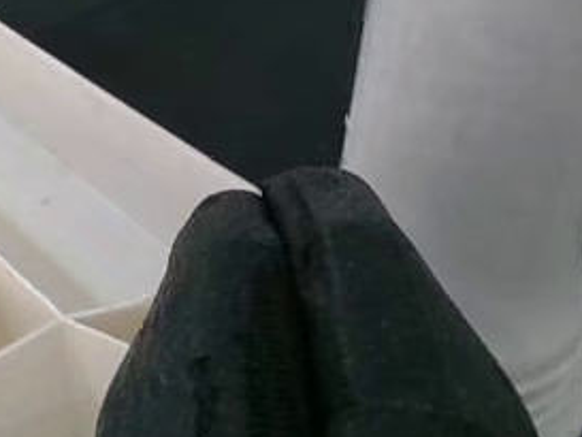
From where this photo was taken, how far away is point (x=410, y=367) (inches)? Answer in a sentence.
The picture puts point (x=410, y=367) at a depth of 2.6 in.

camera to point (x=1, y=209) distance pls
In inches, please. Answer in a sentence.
Point (x=1, y=209) is at a depth of 9.1 in.

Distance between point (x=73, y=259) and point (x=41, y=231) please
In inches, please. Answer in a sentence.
From point (x=73, y=259) to point (x=41, y=231) it is 0.5 in.

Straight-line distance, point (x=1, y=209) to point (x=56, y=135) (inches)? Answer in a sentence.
Point (x=56, y=135) lies at a distance from point (x=1, y=209) of about 1.1 in.

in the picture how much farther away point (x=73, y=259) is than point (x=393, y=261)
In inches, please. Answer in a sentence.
Compared with point (x=393, y=261), point (x=73, y=259) is farther from the lens by 5.8 in.

